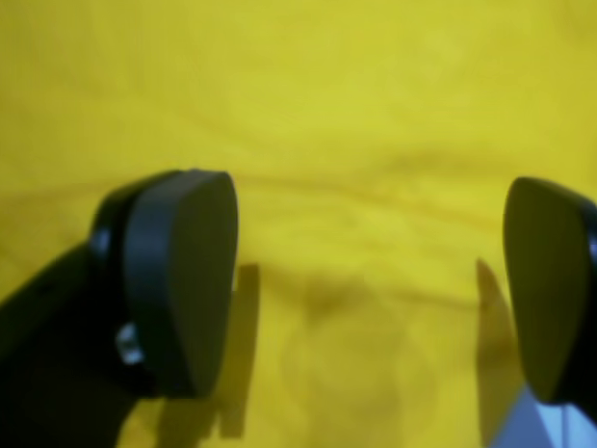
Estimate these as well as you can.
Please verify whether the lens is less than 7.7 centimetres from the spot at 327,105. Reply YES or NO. NO
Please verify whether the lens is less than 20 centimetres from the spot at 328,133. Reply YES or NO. YES
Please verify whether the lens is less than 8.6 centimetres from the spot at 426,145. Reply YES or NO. NO
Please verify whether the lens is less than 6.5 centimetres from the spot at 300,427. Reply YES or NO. NO
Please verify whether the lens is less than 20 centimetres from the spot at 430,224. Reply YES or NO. YES
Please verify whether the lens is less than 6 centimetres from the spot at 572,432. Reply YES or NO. NO
